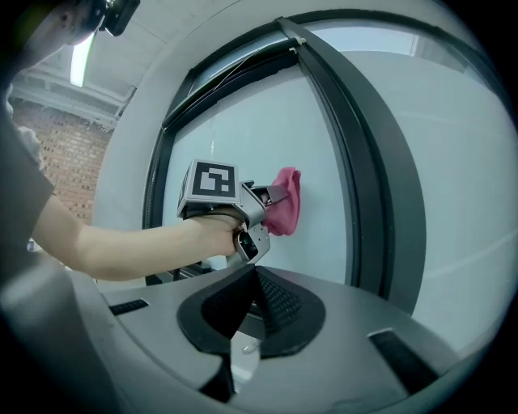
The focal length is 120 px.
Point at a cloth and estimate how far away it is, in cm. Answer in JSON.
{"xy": [286, 213], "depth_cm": 23.8}
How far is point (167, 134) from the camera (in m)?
0.614
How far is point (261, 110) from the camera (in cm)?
36.4
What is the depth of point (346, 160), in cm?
17.8
